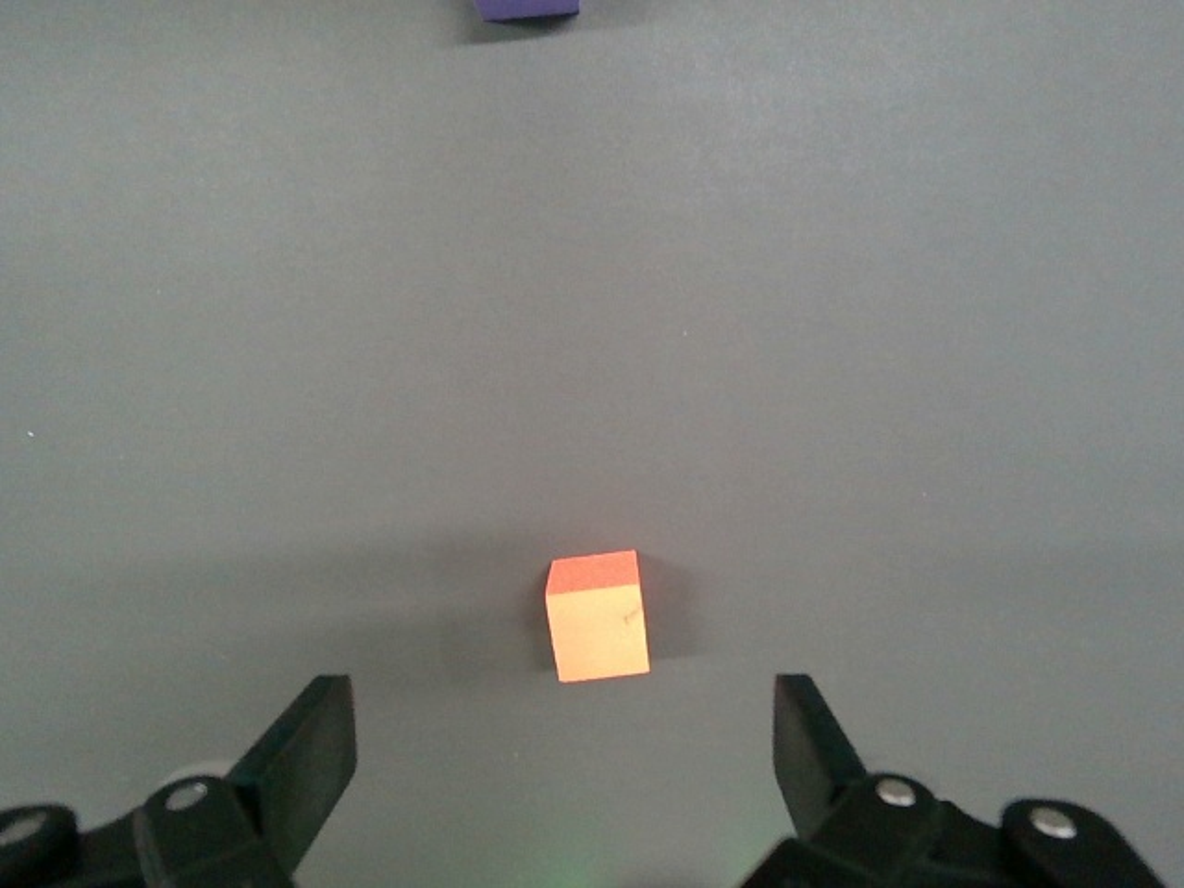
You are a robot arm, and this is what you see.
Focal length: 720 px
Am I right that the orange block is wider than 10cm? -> No.
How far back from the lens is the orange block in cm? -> 46.2cm.
